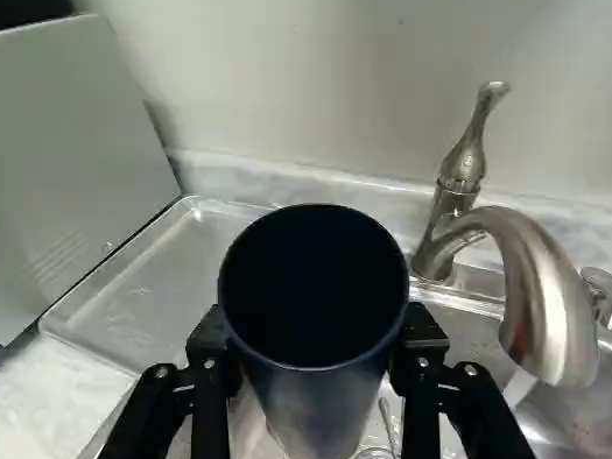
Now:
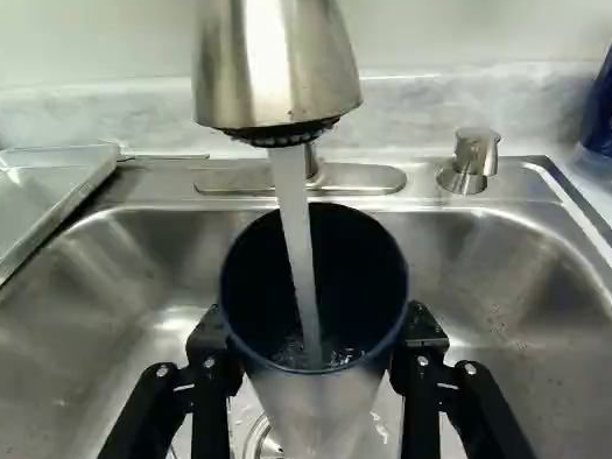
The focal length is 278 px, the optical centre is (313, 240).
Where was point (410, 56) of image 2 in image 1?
[545, 193]
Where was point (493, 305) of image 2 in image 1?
[583, 416]
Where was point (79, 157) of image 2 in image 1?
[250, 213]
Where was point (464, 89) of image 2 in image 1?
[589, 228]
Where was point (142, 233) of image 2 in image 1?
hidden
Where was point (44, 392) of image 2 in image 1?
hidden
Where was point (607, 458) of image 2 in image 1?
out of view
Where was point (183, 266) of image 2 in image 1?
hidden
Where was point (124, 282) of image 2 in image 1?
hidden
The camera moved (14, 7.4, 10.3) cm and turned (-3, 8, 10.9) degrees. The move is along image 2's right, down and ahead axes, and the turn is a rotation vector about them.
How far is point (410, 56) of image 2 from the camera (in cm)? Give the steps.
In image 1: (545, 193)
Lens distortion: small
Without the rotation = (545, 193) rotated by (3, -8, -10.9) degrees = (476, 147)
Parallax in y = 147 - 56 = 91 px
Pixels from centre = 147 - 240 = -93 px
Depth = (focal length * move down - pixels from centre * move ahead) / parallax = (278 * 7.4 - (-93) * 10.3) / 91 = (2057.2 - (-957.9)) / 91 = 3015.1 / 91 = 33.1 cm
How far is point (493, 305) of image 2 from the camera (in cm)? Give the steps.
In image 1: (583, 416)
Lens distortion: too large to triangulate
Estimated depth ≈ 33.2 cm
